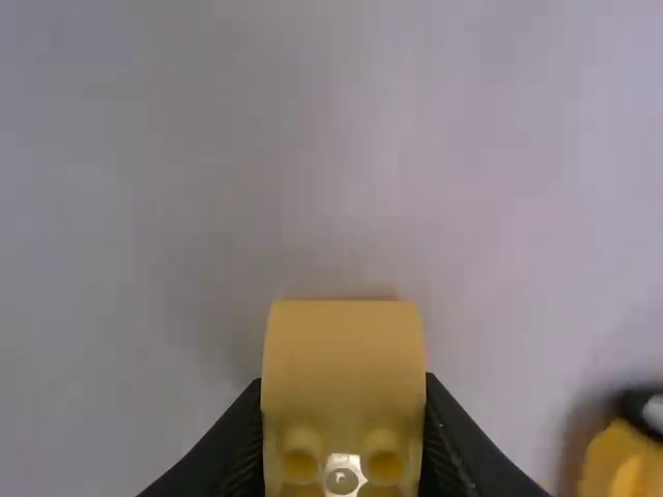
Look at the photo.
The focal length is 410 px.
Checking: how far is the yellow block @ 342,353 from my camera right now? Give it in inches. Roughly 3.1 inches from the viewpoint.
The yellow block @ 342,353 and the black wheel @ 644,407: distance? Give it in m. Looks like 0.102 metres.
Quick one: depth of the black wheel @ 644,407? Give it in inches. The black wheel @ 644,407 sits about 4.7 inches away.
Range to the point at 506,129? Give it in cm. Around 8.7 centimetres.
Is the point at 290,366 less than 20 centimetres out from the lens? yes
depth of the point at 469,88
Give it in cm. The camera is 8.2 centimetres from the point at 469,88.
